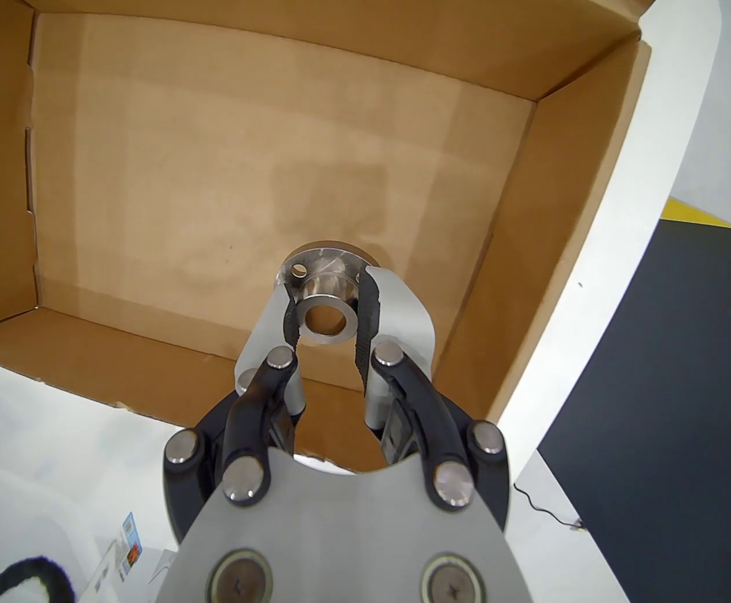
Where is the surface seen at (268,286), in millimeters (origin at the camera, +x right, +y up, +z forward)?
(-68, 10, 184)

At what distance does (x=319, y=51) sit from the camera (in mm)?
141

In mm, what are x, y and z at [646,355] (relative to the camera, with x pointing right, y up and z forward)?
(624, -122, 609)

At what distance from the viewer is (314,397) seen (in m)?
0.189

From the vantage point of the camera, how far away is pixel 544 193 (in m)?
0.129

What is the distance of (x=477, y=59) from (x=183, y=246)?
20.0 centimetres

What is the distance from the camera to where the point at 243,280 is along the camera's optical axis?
0.183 metres

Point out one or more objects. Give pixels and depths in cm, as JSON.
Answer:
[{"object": "metal flanged bushing", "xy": [324, 290], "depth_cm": 12.5}]

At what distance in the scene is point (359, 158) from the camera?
15.8cm

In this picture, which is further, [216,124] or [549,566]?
[549,566]

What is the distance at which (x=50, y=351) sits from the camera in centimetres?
15.7

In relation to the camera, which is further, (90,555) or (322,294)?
(90,555)

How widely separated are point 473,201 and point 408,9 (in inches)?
3.82

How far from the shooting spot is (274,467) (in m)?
0.060

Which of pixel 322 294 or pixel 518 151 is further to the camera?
pixel 518 151

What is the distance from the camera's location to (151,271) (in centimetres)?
18.2

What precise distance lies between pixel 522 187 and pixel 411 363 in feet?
0.398

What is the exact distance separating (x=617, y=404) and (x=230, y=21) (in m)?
0.914
